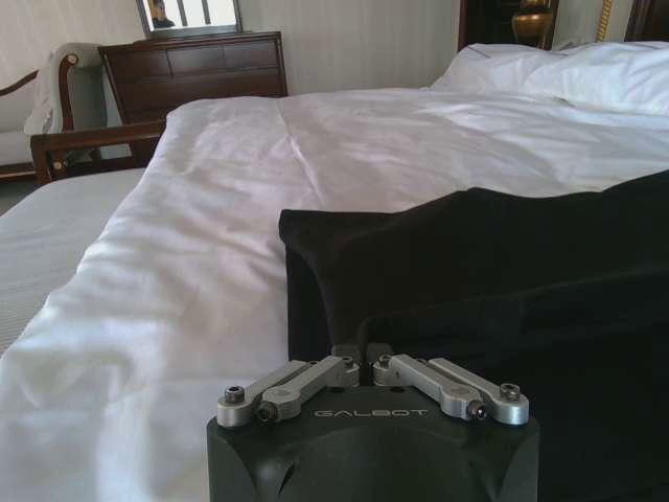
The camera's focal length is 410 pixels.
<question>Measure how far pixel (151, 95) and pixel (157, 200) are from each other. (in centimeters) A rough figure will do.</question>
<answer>Around 259 centimetres.</answer>
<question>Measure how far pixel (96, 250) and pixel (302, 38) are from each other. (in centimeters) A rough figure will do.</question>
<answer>Around 328 centimetres.</answer>
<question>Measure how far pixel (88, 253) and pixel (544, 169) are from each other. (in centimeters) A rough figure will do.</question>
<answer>Around 65 centimetres.</answer>
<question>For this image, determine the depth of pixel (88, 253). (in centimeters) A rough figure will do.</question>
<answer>The camera is 49 centimetres from pixel (88, 253).</answer>
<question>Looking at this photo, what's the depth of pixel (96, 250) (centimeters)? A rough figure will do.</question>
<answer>Around 47 centimetres.</answer>
